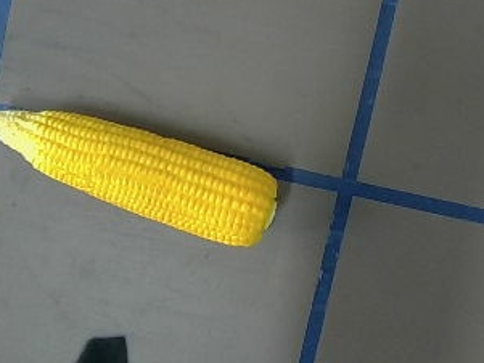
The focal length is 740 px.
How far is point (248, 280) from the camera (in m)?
0.488
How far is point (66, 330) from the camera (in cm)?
49.1
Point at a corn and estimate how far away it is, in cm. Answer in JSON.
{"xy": [211, 195], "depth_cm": 43.8}
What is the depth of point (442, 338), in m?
0.488
